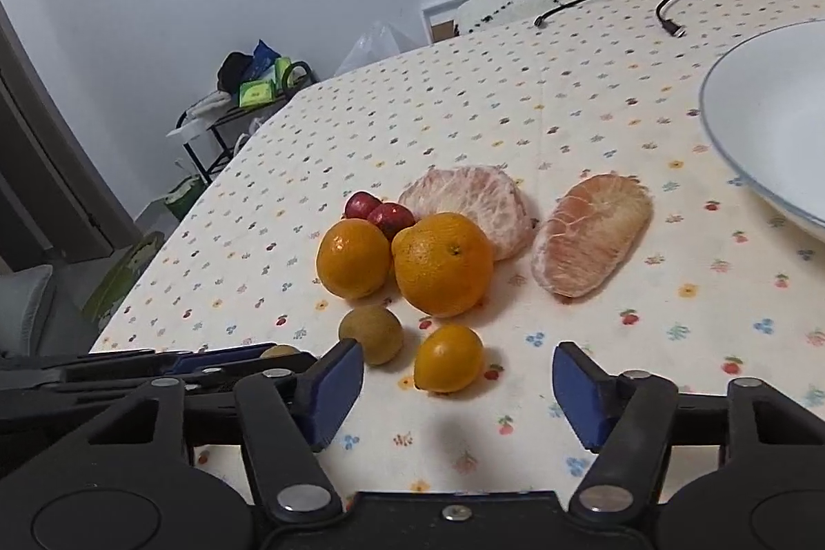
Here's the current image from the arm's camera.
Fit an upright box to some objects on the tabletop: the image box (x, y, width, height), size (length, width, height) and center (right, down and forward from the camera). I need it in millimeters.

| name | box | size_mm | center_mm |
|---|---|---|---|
| orange fruit | [413, 325, 71, 68] | [26, 18, 20] | [14, 34, 191] |
| peeled pomelo segment | [531, 175, 122, 122] | [67, 29, 21] | [77, -16, 208] |

